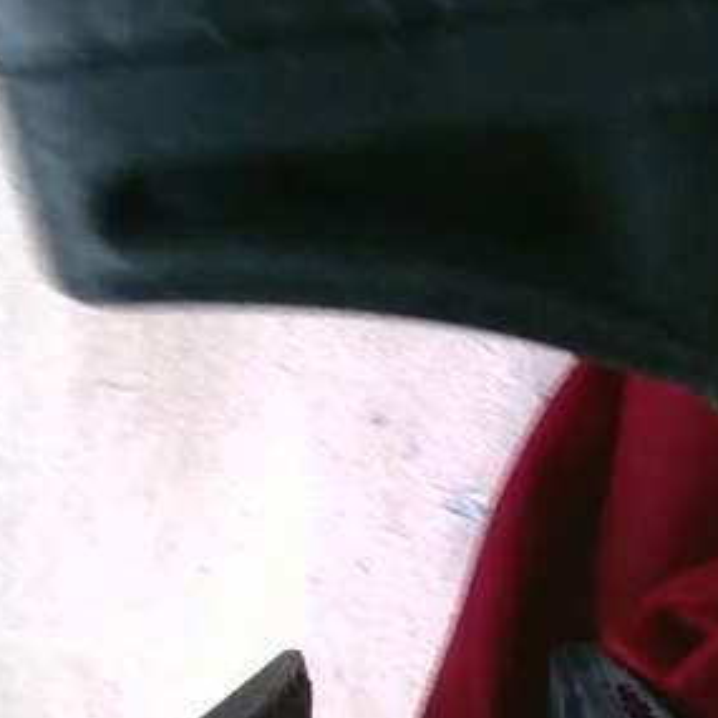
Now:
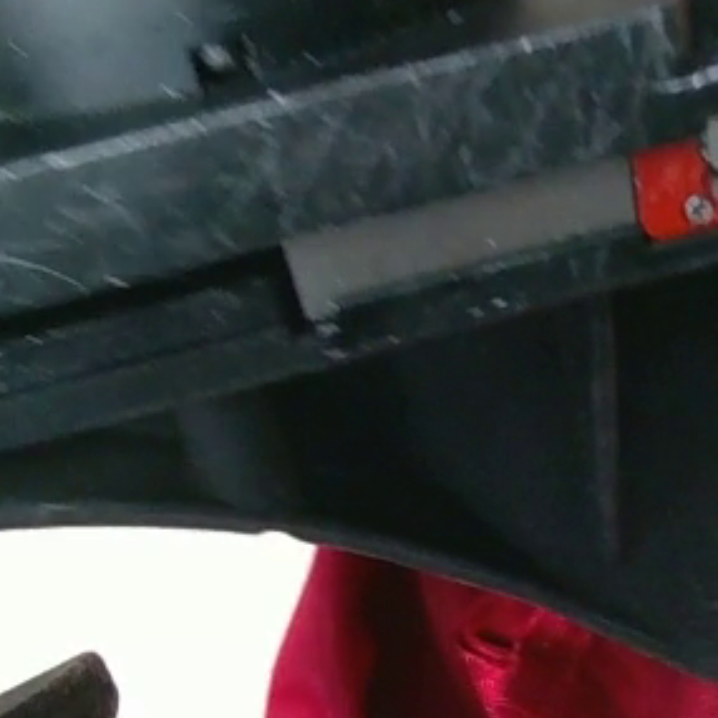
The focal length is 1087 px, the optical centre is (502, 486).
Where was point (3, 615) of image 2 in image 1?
[85, 711]
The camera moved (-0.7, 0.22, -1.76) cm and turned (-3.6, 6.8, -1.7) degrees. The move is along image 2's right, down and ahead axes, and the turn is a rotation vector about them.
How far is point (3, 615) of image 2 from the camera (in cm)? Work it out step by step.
Match in image 1: (85, 711)
Lens distortion: small
Without the rotation = (85, 711) rotated by (3.6, -6.8, 1.7) degrees = (-71, 636)
Parallax in x = -71 - 3 = -74 px
Pixels from centre = -71 - 502 = -573 px
Depth = (focal length * move right - pixels from centre * move ahead) / parallax = (1087 * (-0.7) - (-573) * (-1.76)) / (-74) = (-760.9 - 1008.48) / (-74) = -1769.38 / (-74) = 23.9 cm
